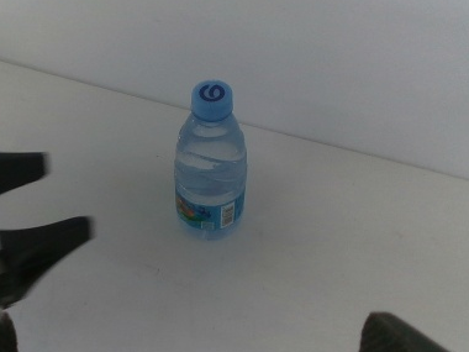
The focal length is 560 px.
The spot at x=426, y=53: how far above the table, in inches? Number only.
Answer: 5.2
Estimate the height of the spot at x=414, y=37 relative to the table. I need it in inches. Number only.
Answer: 5.7
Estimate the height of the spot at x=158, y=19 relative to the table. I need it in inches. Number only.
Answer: 4.3
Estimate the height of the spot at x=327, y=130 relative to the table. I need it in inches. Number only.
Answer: 0.6
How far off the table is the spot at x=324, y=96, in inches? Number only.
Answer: 2.4
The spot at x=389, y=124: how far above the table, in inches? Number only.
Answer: 1.7
